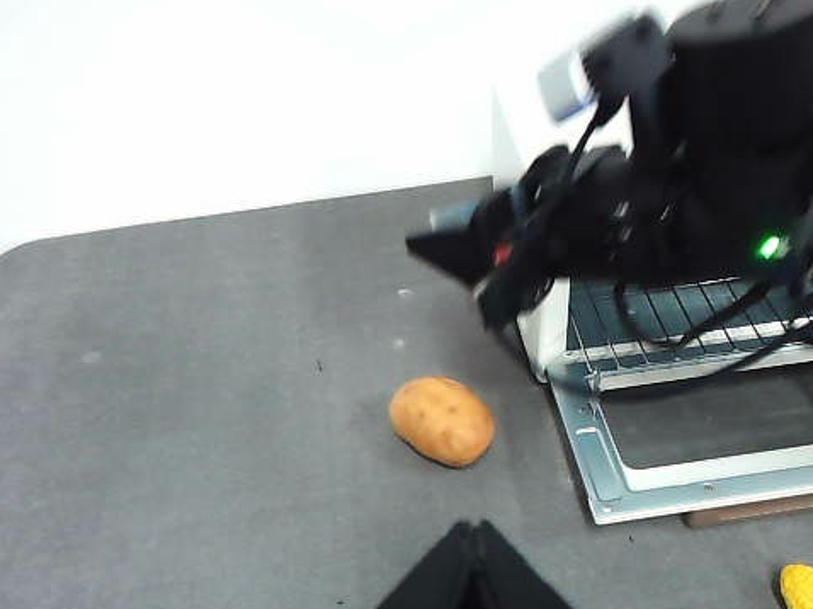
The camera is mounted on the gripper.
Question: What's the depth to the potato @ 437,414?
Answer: 0.597 meters

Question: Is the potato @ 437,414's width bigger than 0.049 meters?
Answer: yep

